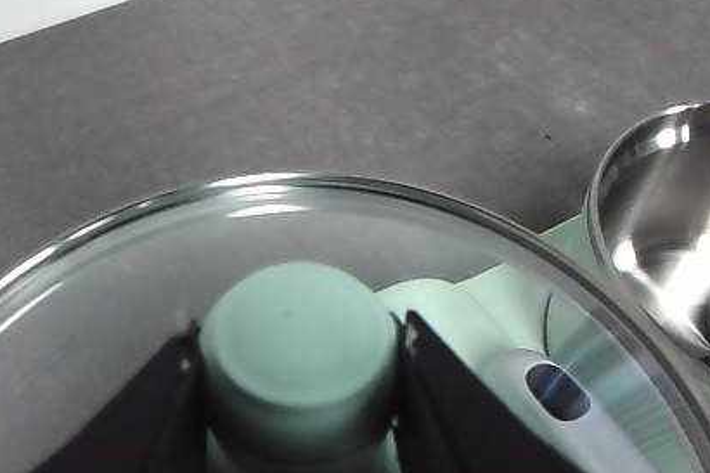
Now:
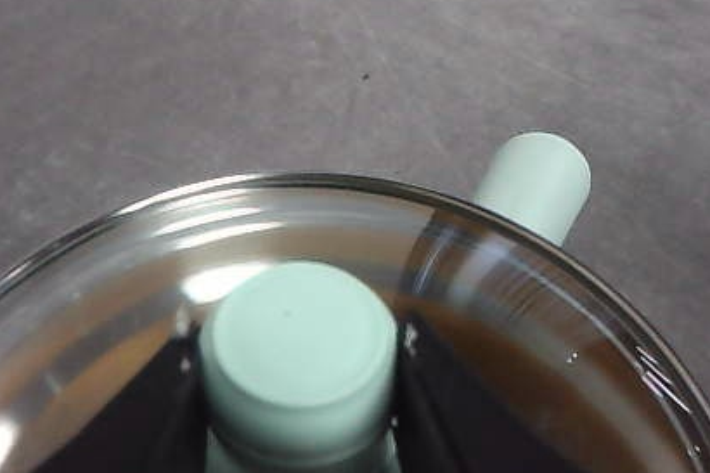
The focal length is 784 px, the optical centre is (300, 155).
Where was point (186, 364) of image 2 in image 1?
on the gripper
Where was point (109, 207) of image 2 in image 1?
[559, 75]
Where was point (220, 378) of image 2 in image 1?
moved
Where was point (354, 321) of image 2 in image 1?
moved
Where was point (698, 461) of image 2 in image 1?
moved
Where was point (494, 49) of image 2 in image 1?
out of view
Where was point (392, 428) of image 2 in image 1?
on the gripper
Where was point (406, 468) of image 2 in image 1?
on the gripper
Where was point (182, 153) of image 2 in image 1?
[614, 50]
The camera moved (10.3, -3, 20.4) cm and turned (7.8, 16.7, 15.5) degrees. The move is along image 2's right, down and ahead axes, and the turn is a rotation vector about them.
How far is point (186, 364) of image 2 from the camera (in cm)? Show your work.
Match in image 1: it moves with the camera, so can't triangulate
Depth by eye ≈ 10.4 cm
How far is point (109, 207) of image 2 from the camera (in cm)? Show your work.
Match in image 1: (559, 75)
Lens distortion: small
Without the rotation = (559, 75) rotated by (-7.8, -16.7, -15.5) degrees = (308, 150)
Disparity in x = 308 - 109 = 199 px
Pixels from centre = 308 - 300 = 8 px
Depth = (focal length · move right - pixels from centre · move ahead) / disparity = (784 · 10.3 - 8 · 20.4) / 199 = (8075.2 - 163.2) / 199 = 7912 / 199 = 39.8 cm
